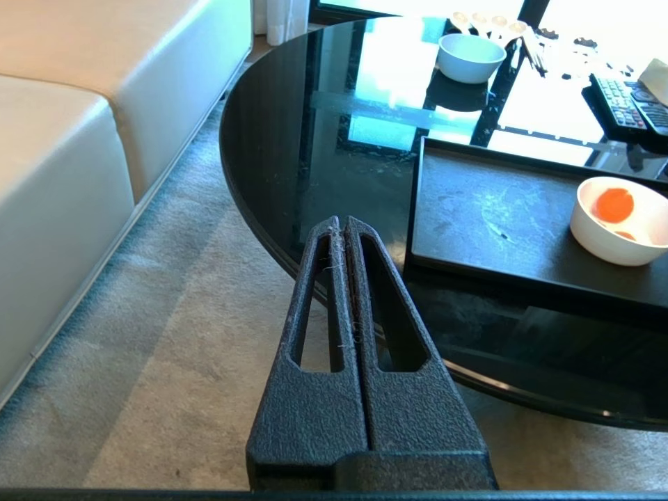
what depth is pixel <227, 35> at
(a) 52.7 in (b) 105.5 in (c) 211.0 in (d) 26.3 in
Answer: a
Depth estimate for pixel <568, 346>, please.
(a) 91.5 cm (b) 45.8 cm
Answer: b
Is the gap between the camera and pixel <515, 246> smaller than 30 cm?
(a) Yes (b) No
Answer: b
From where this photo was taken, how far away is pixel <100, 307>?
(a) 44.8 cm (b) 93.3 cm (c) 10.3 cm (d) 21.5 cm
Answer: b
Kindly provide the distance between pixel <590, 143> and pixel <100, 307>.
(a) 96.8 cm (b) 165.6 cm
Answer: a
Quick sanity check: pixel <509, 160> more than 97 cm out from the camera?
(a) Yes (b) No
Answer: b
